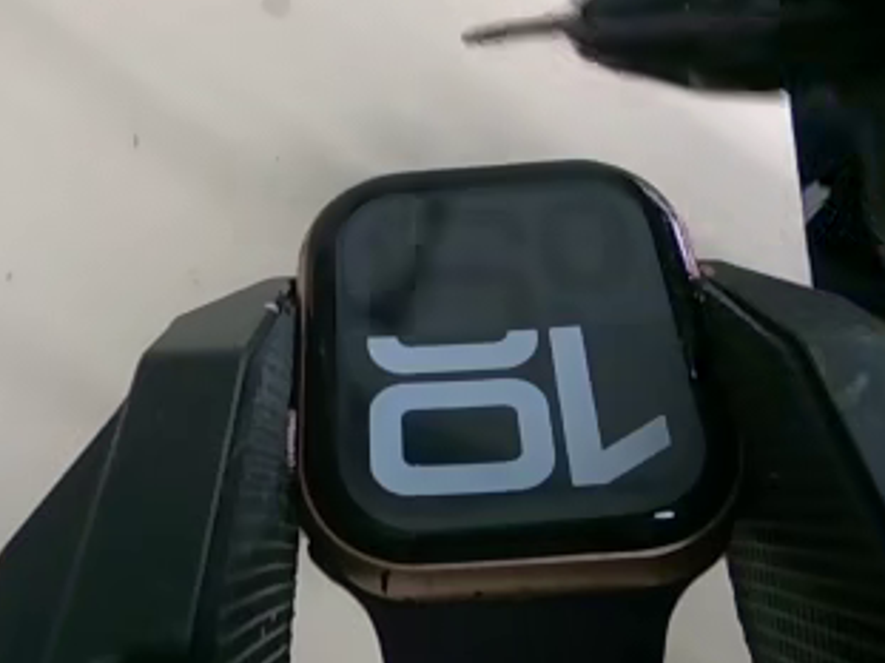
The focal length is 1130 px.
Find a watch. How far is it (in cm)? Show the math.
Pixel: (513, 439)
Opposite edges: (303, 522), (727, 522)
Size in pixels = 727 - 303 = 424 px
Physical size ≈ 3.2 cm
Depth = focal length · physical size / size in pixels = 1130 · 3.2 / 424 = 8.5 cm
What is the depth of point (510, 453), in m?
0.085
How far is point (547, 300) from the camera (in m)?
0.095
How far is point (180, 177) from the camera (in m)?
0.267
